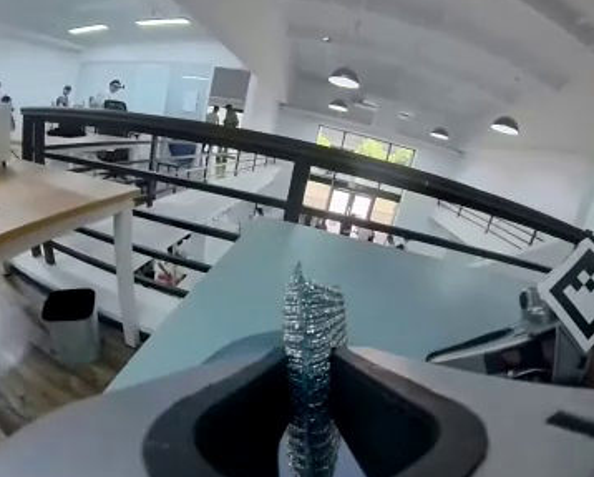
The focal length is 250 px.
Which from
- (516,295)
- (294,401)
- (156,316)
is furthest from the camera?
(156,316)

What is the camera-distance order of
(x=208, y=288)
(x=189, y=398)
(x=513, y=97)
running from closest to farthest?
(x=189, y=398)
(x=208, y=288)
(x=513, y=97)

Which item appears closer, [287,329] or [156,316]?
[287,329]

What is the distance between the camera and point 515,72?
3.257 m

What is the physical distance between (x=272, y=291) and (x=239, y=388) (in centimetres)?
37.4

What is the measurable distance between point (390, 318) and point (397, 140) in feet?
22.877

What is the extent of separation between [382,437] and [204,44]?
598.7 cm

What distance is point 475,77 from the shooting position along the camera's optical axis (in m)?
3.959

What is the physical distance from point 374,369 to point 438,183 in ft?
2.991

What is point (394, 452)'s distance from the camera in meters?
0.067

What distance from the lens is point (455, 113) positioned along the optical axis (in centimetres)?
543.9

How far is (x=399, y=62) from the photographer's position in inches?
173.75

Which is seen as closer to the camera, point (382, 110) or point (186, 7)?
point (186, 7)

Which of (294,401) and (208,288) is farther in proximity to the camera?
(208,288)

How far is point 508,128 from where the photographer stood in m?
3.655

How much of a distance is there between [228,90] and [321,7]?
259.2 cm

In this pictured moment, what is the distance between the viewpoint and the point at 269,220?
2.611 feet

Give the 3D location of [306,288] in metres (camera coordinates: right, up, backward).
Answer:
(0.004, -0.021, -0.104)

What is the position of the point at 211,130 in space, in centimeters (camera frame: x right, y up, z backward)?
(-31.0, 38.6, -83.4)

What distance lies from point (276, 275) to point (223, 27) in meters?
3.566

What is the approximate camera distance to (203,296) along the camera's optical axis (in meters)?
0.383

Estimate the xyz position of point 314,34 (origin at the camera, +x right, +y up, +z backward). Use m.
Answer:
(0.329, 4.169, -4.224)

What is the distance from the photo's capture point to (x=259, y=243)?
0.618m
